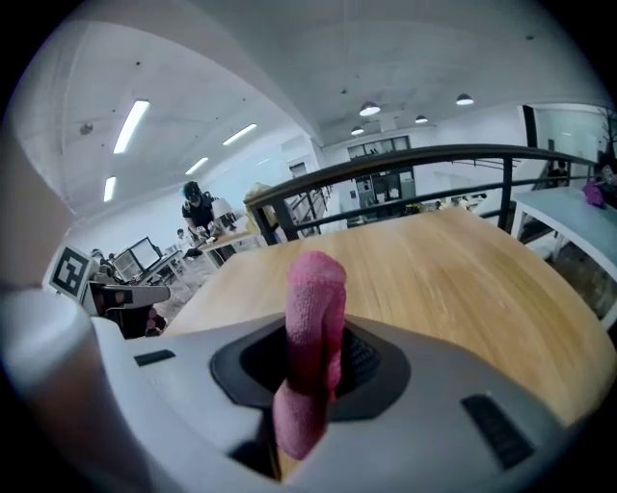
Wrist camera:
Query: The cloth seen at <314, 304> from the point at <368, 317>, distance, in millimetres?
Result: Approx. 229 millimetres.
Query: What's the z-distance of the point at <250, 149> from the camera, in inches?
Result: Approx. 172.4 inches.
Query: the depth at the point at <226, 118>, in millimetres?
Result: Approx. 3114 millimetres.
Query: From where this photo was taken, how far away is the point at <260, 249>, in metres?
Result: Approx. 0.713 metres.
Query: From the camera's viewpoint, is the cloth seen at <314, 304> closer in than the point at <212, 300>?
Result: Yes.
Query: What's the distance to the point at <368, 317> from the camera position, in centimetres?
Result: Approx. 24.9 centimetres.
